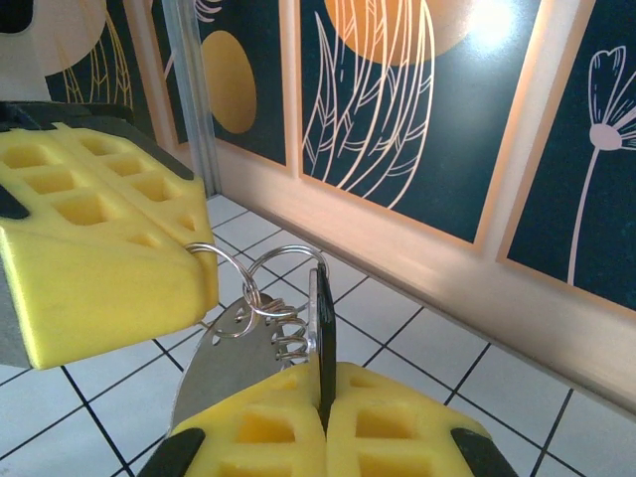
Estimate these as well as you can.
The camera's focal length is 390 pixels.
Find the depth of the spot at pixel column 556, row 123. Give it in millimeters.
384mm, roughly.

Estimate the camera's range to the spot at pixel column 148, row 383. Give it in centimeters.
That's 47cm.

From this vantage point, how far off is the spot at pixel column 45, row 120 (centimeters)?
It's about 11cm away.

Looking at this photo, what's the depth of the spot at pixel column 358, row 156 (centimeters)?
Roughly 58cm from the viewpoint.

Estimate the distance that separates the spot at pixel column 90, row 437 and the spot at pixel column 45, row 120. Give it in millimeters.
421mm

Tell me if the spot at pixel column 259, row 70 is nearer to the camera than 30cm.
No.

